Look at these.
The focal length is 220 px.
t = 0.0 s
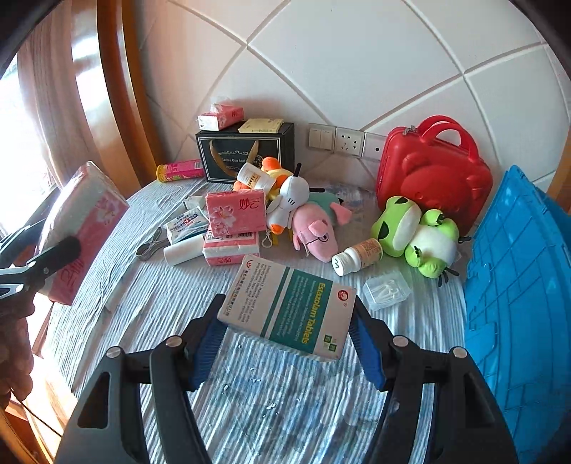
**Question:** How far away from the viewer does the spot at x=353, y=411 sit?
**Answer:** Around 26.4 cm.

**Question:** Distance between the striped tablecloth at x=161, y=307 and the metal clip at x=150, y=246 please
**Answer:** Around 17.5 cm.

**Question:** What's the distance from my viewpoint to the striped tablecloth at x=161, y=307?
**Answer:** Around 40.0 cm.

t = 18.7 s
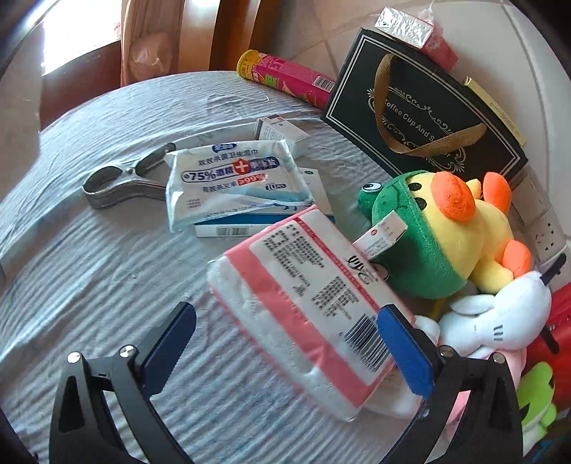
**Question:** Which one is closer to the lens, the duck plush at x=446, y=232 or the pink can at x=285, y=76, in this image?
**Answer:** The duck plush.

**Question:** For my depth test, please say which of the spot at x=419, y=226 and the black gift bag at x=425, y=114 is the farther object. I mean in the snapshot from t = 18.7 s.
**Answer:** The black gift bag at x=425, y=114.

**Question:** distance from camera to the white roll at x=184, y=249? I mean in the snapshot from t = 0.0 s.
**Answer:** Around 46.0 cm.

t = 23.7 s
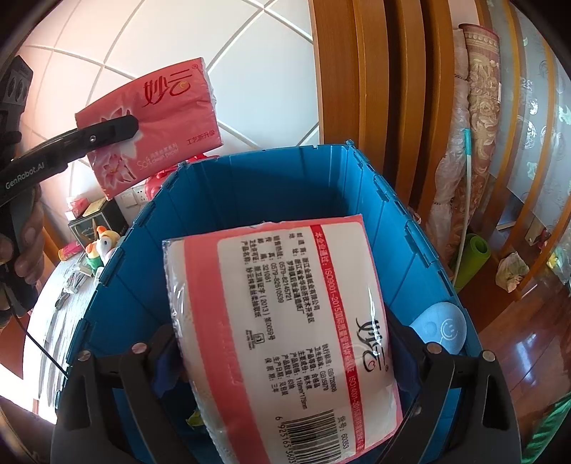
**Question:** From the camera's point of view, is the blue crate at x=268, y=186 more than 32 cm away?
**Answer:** Yes.

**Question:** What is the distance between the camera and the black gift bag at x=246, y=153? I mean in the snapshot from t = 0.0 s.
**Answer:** Around 57.3 cm.

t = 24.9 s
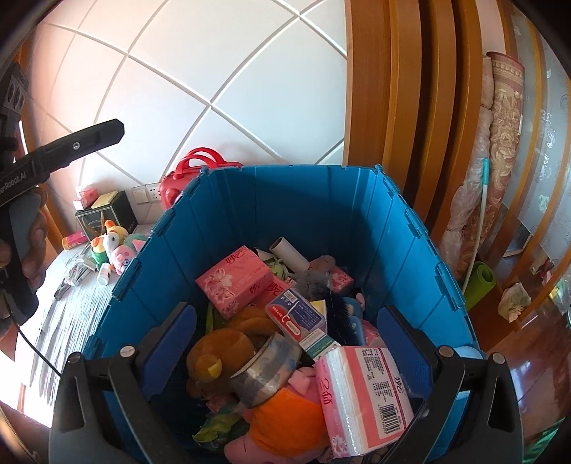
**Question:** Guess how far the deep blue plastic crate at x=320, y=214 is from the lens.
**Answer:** Around 52.2 cm.

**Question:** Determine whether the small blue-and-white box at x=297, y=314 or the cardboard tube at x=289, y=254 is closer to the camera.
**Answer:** The small blue-and-white box.

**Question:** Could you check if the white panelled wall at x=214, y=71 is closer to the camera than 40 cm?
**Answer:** No.

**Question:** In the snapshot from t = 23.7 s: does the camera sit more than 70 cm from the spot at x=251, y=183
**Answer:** No.

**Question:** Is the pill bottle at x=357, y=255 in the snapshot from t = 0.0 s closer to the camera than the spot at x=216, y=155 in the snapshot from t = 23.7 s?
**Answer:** Yes.

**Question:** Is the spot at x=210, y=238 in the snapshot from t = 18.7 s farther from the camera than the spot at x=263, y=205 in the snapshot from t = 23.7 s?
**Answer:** No.

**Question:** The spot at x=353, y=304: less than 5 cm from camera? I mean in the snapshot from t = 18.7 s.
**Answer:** No.

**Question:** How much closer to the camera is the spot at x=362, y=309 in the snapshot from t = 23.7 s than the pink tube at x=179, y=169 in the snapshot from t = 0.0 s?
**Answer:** 59.7 cm.

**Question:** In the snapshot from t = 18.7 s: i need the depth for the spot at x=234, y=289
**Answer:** Around 11.4 cm.

